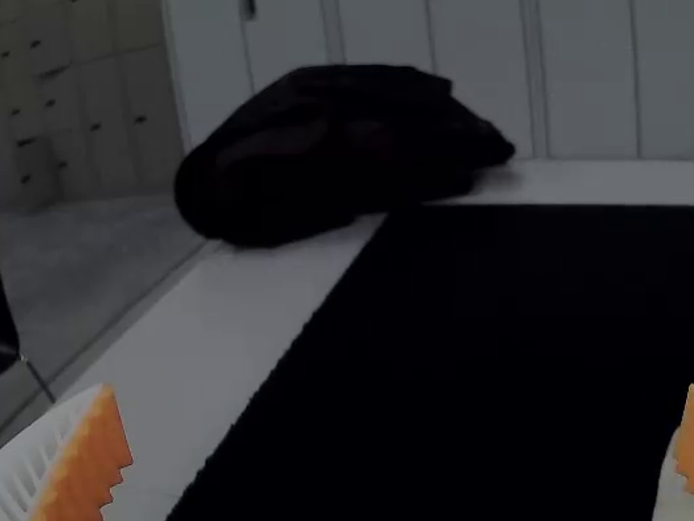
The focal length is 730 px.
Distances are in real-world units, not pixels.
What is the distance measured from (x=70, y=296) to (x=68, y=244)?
787 millimetres

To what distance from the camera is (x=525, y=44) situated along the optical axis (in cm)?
330.0

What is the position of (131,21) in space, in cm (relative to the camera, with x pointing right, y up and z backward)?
(-126.0, 136.8, -378.4)

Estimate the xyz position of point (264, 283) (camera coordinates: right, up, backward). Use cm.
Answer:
(-9.0, -2.4, -78.8)

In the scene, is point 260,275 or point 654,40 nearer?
point 260,275

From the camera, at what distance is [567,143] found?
345.4 centimetres

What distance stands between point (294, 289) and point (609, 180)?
0.487 metres

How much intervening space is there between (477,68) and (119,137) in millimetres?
2126

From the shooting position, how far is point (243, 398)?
573 mm

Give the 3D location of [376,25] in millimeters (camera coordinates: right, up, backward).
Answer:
(131, 1161, -3446)

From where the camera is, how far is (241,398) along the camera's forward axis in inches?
22.56

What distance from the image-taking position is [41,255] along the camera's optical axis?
11.612ft

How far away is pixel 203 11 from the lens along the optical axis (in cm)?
362.6

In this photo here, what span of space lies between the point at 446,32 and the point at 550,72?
53.9 cm

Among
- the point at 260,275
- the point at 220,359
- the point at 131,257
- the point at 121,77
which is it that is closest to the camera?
the point at 220,359

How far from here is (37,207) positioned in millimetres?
4453

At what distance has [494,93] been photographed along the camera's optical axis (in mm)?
3455

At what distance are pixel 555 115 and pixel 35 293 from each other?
262.0 centimetres

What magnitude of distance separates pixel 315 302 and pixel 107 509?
329 millimetres

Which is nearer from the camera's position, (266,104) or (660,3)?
(266,104)

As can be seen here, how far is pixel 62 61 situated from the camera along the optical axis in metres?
4.008

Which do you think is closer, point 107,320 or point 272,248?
point 272,248

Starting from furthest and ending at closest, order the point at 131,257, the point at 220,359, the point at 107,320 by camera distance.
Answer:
1. the point at 131,257
2. the point at 107,320
3. the point at 220,359
